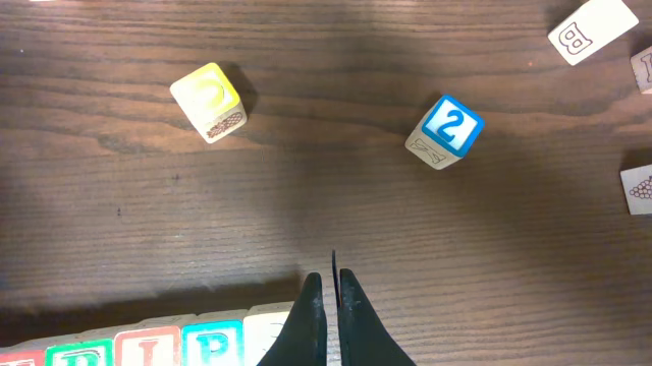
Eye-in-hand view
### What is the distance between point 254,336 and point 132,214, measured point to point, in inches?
Around 4.1 in

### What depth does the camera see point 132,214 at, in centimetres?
Around 19.6 cm

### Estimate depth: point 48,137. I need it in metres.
Around 0.200 m

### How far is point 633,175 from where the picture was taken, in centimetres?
Around 21.7 cm

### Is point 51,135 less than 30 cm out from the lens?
Yes

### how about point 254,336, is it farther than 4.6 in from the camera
Yes

